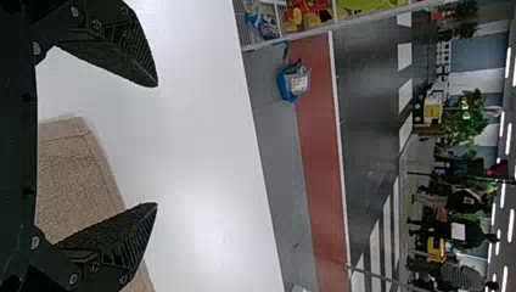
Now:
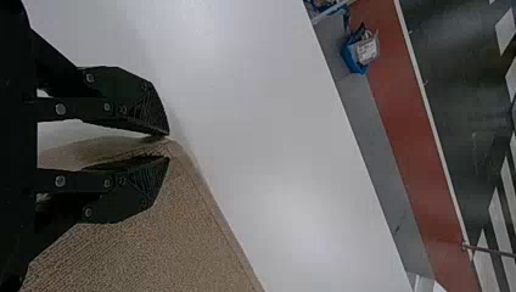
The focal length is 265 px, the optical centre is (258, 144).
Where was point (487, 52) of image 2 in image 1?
[390, 109]
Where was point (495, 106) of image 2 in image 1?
[389, 153]
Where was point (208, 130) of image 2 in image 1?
[134, 135]
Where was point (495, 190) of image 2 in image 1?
[377, 222]
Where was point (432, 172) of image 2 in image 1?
[333, 199]
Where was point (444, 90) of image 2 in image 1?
[354, 132]
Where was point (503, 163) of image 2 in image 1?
[386, 201]
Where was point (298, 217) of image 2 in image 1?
[199, 220]
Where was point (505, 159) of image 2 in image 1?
[388, 198]
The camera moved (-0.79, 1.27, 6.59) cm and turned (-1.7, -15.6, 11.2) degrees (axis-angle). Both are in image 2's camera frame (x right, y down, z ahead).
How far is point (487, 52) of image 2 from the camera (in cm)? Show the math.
Same point in image 1: (390, 109)
Lens distortion: small
Corrected for the turn = (390, 109) rotated by (1.7, 15.6, -11.2) degrees = (485, 55)
Parallax in y = 55 − 52 = 3 px, too small to triangulate
Depth ≈ 425.1 cm
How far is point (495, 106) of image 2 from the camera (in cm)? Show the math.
Same point in image 1: (389, 153)
Lens distortion: small
Corrected for the turn = (389, 153) rotated by (1.7, 15.6, -11.2) degrees = (494, 107)
Parallax in x = 494 − 495 = -1 px, too small to triangulate
Depth ≈ 426.4 cm
